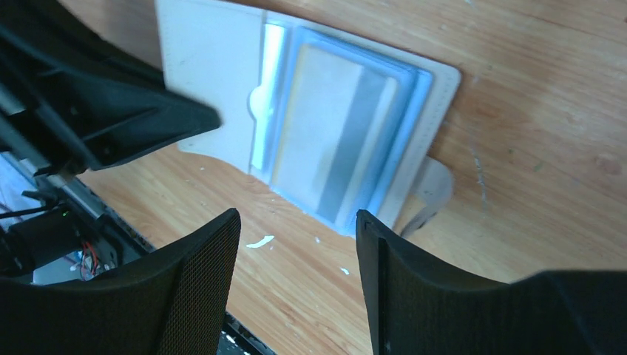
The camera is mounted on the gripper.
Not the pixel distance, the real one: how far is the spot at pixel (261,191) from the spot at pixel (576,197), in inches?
6.7 inches
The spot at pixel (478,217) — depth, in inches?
5.9 inches
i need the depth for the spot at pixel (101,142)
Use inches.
7.8 inches
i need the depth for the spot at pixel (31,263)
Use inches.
14.8 inches
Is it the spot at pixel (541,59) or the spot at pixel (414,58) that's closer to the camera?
the spot at pixel (541,59)
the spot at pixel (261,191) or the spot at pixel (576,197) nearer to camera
the spot at pixel (576,197)
